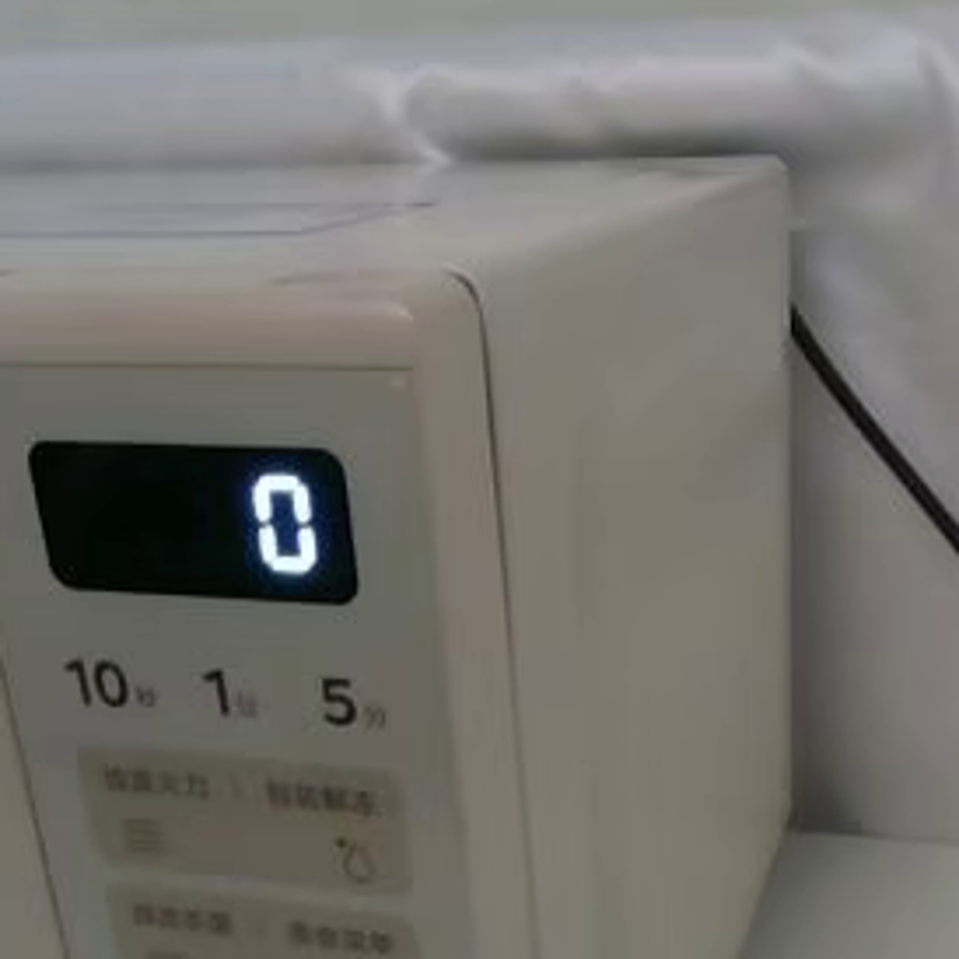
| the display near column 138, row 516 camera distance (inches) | 8.1 |
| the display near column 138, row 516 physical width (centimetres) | 2.2 |
